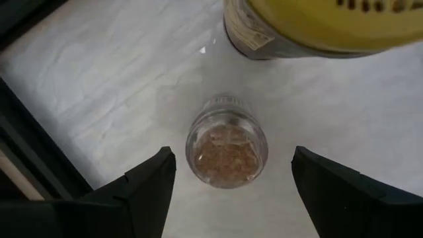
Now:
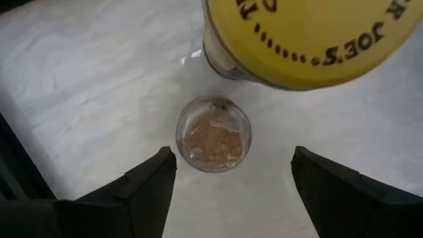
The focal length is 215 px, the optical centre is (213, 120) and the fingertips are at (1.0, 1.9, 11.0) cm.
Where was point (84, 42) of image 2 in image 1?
[103, 46]
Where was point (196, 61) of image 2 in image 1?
[219, 47]
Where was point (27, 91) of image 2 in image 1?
[61, 103]
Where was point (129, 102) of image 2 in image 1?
[154, 102]
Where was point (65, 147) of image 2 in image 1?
[102, 153]
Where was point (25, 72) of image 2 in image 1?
[56, 85]
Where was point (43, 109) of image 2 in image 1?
[78, 118]
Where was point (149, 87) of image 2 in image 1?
[173, 83]
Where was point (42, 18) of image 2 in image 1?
[63, 29]
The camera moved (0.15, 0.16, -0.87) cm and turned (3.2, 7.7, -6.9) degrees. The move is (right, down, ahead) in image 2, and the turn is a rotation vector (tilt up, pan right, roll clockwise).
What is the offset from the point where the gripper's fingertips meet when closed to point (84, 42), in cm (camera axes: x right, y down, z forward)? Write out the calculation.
Match in image 1: (103, 46)
Lens distortion: small
With the camera's turn undone = (103, 46) rotated by (-3.2, -7.7, 6.9) degrees = (76, 39)
Parallax in x = 76 - 84 = -8 px, too small to triangulate
Depth by eye ≈ 13.7 cm
Right of the camera ≈ -8.3 cm
Down from the camera ≈ -5.1 cm
Offset = (right, down, depth) - fingertips = (-8.3, -5.1, 13.7) - (1.0, 1.9, 11.0) = (-9.3, -7.0, 2.7) cm
Between the fingers? no
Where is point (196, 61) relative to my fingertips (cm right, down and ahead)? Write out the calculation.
Match in image 1: (219, 47)
Lens distortion: small
With the camera's turn undone = (219, 47) rotated by (-3.2, -7.7, 6.9) degrees = (198, 59)
Parallax in x = 198 - 196 = 2 px, too small to triangulate
Depth by eye ≈ 14.5 cm
Right of the camera = (x - centre x) × depth / focal length = (196 - 213) × 14.5 / 215 = -1.1 cm
Down from the camera = (y - centre y) × depth / focal length = (61 - 120) × 14.5 / 215 = -4.0 cm
Offset = (right, down, depth) - fingertips = (-1.1, -4.0, 14.5) - (1.0, 1.9, 11.0) = (-2.1, -5.9, 3.5) cm
Between the fingers? no
